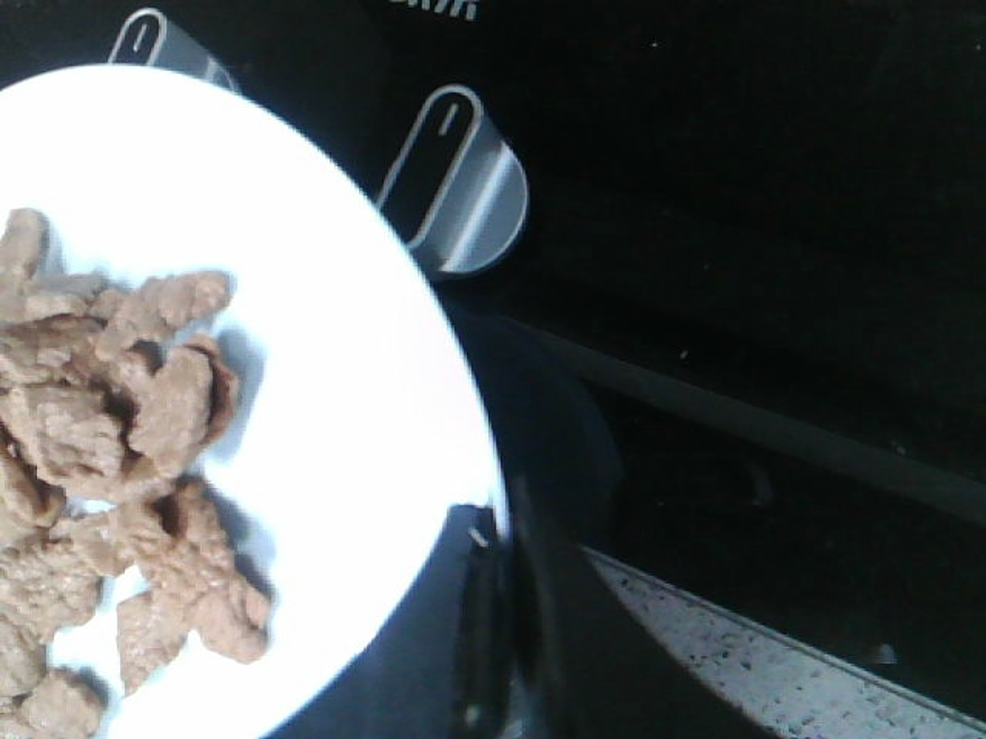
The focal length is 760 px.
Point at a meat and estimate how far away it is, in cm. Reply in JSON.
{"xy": [159, 308], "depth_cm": 14.8}
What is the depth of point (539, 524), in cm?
10.2
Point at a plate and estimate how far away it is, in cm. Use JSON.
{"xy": [159, 173], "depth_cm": 14.3}
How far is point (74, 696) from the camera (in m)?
0.16
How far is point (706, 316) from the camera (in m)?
0.20
